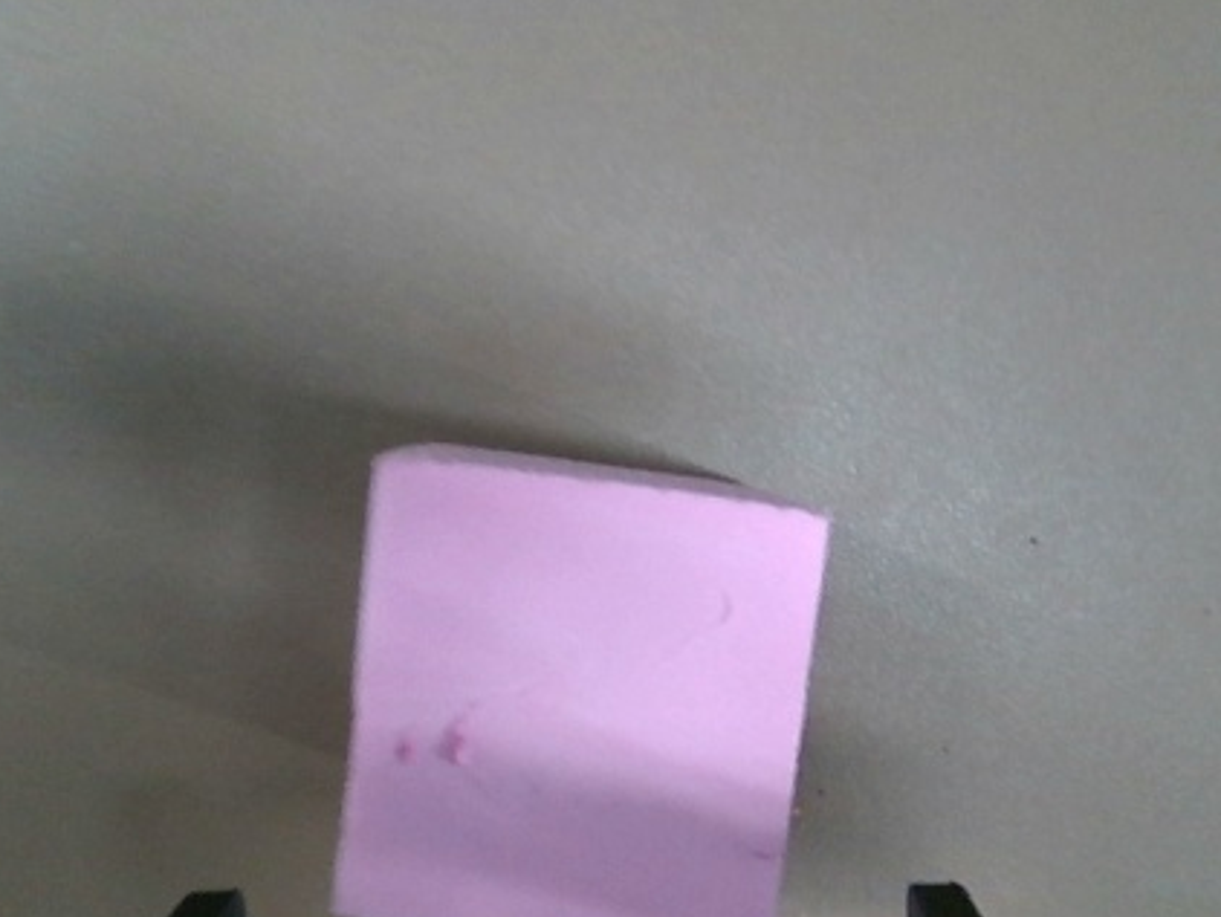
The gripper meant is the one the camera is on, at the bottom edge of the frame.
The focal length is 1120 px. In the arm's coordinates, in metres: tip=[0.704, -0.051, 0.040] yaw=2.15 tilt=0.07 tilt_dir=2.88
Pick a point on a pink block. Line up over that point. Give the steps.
Pink block: pixel (585, 634)
Going straight down, the gripper lands at: (581, 901)
Offset right in the image ≈ 0.001 m
Offset up in the image ≈ 0.042 m
Image right, in the arm's axes = (cos(yaw), sin(yaw)) = (cos(2.15), sin(2.15)) = (-0.547, 0.837)
Image up, in the arm's axes = (-sin(yaw), cos(yaw)) = (-0.837, -0.547)
Move = offset right · image right + offset up · image up = 0.001 · (-0.547, 0.837) + 0.042 · (-0.837, -0.547) = (-0.036, -0.022) m
New position = tip + move = (0.704, -0.051) + (-0.036, -0.022) = (0.668, -0.073) m
Length of the move = √((-0.036)² + (-0.022)²) = 0.042 m
Lined up before moving (within 0.02 m)? 0.042 ≥ 0.02, so no
